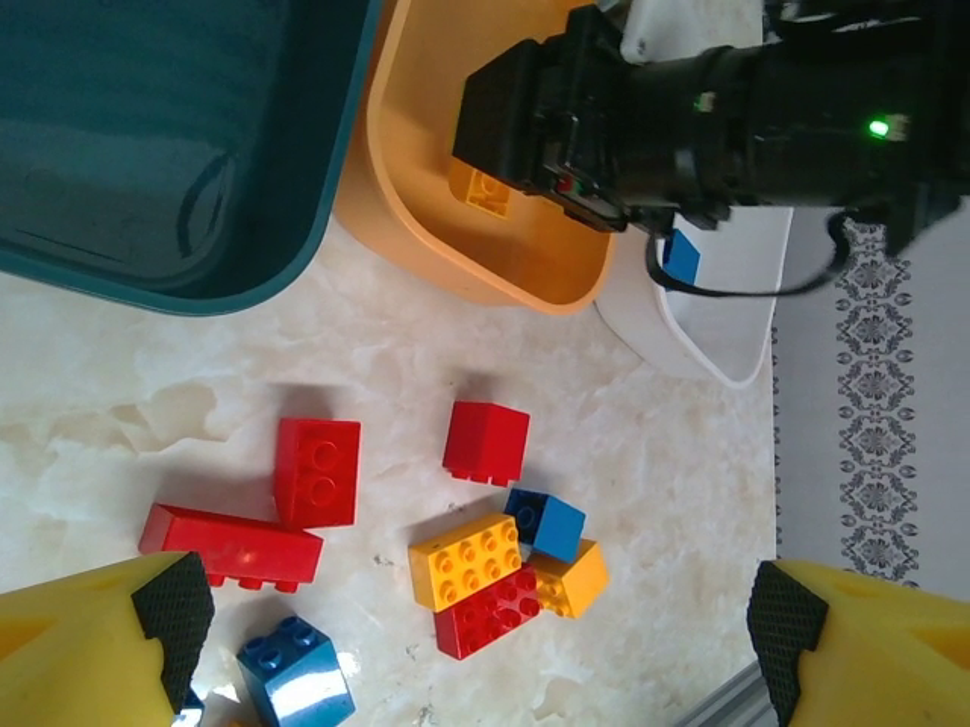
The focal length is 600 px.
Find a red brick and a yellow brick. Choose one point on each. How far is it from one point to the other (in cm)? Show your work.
Red brick: at (487, 618), depth ≈ 33.2 cm
Yellow brick: at (470, 556), depth ≈ 32.3 cm
Difference across the image ≈ 3.9 cm
Depth difference = 33.2 - 32.3 = 0.9 cm
Total distance = √(difference across the image² + depth difference²) = √(3.9² + 0.9²) = 4.0 cm
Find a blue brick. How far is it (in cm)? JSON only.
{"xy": [547, 526], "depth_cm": 34.9}
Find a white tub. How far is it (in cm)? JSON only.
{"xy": [729, 341], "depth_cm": 48.1}
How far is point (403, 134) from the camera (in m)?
0.32
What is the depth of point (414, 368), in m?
0.33
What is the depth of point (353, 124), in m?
0.23
